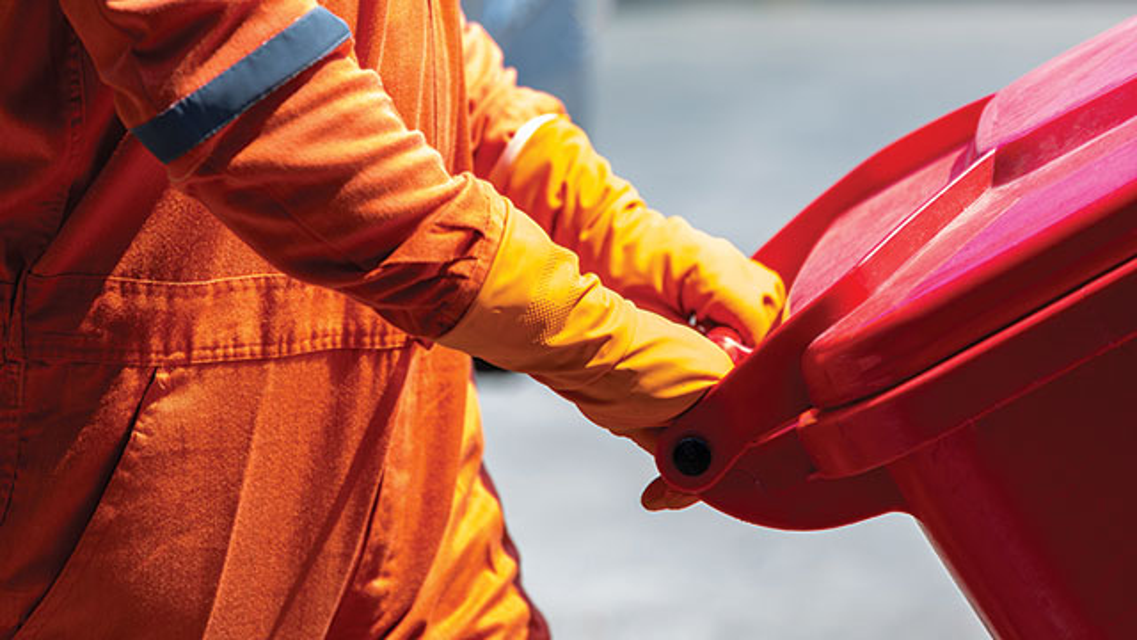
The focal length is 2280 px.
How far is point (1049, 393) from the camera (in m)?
1.32
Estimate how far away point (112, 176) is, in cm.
139.1
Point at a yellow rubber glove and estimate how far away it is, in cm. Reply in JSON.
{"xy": [631, 233], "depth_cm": 165.0}
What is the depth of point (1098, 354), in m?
1.30
